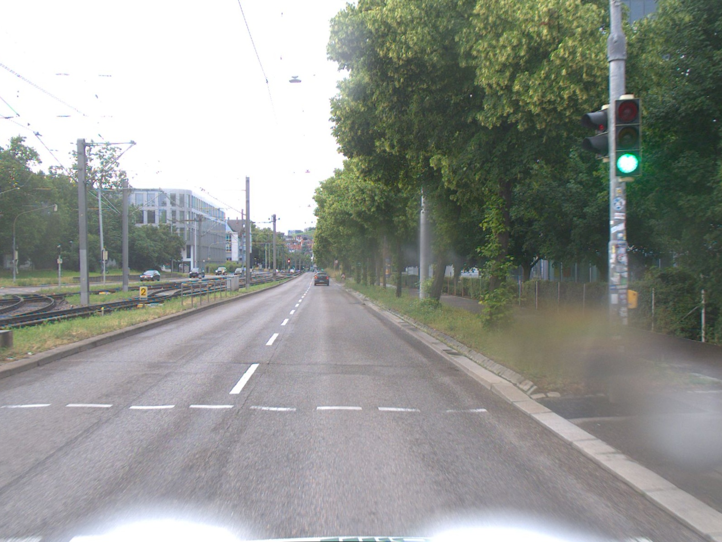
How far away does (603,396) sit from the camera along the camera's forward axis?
8697 mm

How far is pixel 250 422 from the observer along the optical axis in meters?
7.40

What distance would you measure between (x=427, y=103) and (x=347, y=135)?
2.27 m

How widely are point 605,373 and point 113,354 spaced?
8.43 m

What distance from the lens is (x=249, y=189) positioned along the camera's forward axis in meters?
53.1

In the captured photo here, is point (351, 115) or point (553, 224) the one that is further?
point (553, 224)

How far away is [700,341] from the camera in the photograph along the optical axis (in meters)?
15.6

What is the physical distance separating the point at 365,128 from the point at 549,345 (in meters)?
6.70

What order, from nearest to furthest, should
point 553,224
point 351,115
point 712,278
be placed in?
point 712,278 → point 351,115 → point 553,224

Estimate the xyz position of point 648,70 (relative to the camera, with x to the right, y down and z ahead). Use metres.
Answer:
(2.99, -1.99, 7.66)

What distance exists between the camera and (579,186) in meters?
24.0

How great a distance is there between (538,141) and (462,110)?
3.00 metres

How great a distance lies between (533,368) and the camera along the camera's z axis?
10286 millimetres

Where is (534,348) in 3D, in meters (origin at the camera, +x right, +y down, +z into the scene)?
(3.21, 1.38, 13.59)

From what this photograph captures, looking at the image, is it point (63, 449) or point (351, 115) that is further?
point (351, 115)

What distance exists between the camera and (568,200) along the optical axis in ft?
84.3

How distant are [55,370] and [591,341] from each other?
992 cm

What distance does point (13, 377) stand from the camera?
32.6 feet

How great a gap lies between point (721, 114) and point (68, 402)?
13.0 meters

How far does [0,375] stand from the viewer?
9826 millimetres

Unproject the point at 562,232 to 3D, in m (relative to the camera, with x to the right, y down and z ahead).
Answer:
(7.46, -1.37, 27.13)

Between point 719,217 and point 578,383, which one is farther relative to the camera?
point 719,217

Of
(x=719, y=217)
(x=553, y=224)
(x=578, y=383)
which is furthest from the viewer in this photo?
(x=553, y=224)
